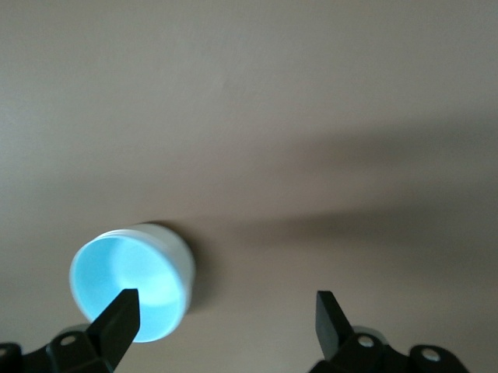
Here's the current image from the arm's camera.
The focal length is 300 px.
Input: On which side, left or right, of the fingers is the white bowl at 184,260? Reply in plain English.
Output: In the photo, the white bowl at 184,260 is found to the left of the gripper.
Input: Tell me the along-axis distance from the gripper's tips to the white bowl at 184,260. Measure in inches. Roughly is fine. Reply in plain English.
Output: Projected onto the approach axis, the distance from the fingertips to the white bowl at 184,260 comes to 6 in.
